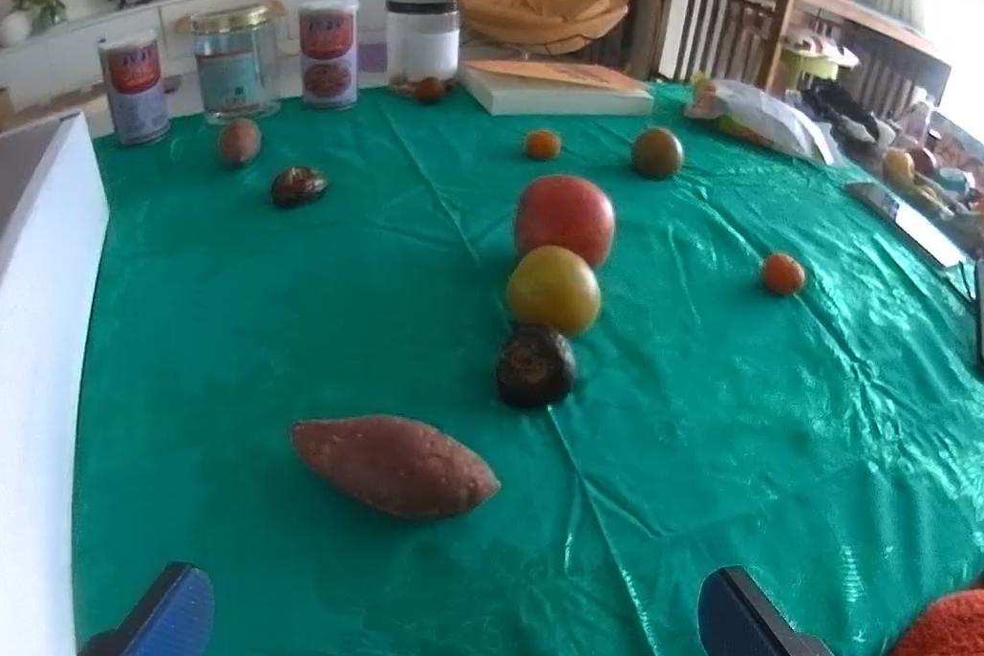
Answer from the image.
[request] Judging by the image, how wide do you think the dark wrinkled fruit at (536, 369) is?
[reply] 0.039m
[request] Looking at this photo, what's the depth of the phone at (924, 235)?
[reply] 0.495m
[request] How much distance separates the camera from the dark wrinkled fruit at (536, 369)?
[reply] 0.290m
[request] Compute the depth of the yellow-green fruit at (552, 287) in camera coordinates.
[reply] 0.308m
